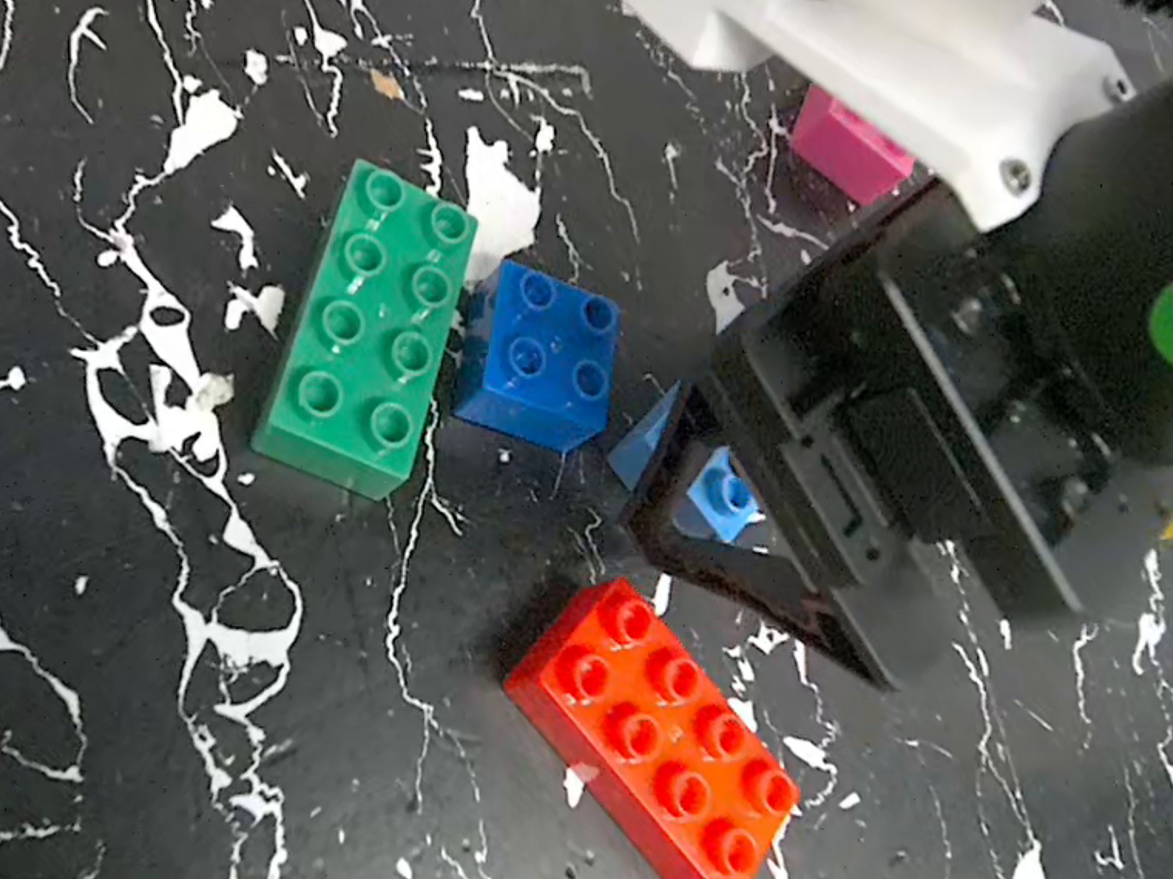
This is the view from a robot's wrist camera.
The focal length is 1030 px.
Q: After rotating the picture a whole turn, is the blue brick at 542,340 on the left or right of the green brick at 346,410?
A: right
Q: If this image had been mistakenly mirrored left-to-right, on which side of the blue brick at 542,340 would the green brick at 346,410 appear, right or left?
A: right
